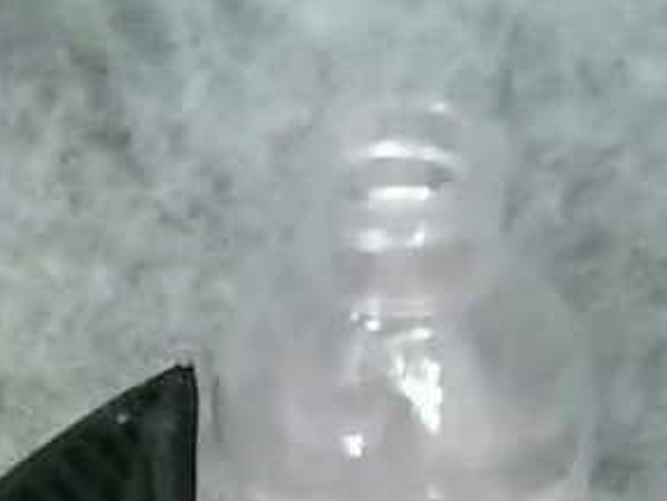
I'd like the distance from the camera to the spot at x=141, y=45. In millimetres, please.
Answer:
The camera is 127 mm from the spot at x=141, y=45.
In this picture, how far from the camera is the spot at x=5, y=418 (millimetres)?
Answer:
Roughly 161 mm.
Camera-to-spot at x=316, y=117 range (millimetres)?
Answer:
Depth: 131 mm.
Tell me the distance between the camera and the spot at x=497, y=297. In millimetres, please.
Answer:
Approximately 139 mm.
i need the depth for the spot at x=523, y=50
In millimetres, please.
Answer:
124 mm, roughly.
